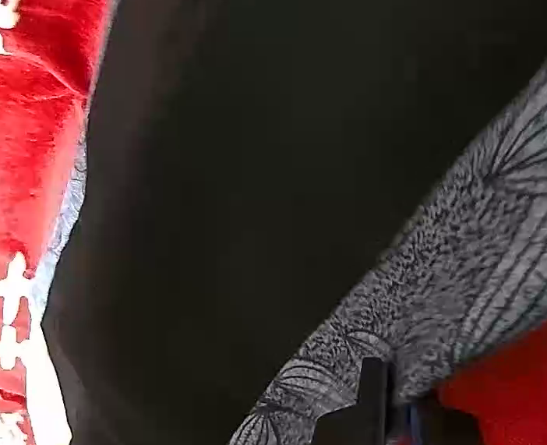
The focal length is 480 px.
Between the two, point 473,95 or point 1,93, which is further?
point 1,93

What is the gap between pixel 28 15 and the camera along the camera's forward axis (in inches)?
16.11

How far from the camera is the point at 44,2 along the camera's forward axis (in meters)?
0.408

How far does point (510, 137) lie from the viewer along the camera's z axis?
95 mm

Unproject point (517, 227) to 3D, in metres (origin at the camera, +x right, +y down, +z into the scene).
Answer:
(0.053, 0.001, 0.096)

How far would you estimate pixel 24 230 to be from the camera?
0.618 meters

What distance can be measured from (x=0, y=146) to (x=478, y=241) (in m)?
0.575

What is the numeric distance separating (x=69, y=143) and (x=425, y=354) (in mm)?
493

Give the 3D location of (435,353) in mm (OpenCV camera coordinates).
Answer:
(38, 31, 107)

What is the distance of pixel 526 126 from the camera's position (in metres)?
0.092

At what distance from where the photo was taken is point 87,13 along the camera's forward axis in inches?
16.85

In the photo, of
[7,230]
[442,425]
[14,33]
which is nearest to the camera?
[442,425]

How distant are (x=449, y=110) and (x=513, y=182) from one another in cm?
2.7

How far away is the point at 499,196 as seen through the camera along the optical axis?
98 millimetres

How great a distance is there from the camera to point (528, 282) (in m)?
0.096

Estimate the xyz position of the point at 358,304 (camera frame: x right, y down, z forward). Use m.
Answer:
(0.022, 0.022, 0.127)

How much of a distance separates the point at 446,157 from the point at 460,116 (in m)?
0.011

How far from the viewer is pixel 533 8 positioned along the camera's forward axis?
0.091 metres

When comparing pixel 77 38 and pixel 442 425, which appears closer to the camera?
pixel 442 425

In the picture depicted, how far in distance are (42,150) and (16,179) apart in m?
0.057

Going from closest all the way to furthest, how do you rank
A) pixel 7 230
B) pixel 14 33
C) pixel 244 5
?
pixel 244 5
pixel 14 33
pixel 7 230

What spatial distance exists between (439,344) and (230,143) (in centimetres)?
9.9

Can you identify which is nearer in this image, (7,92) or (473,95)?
(473,95)
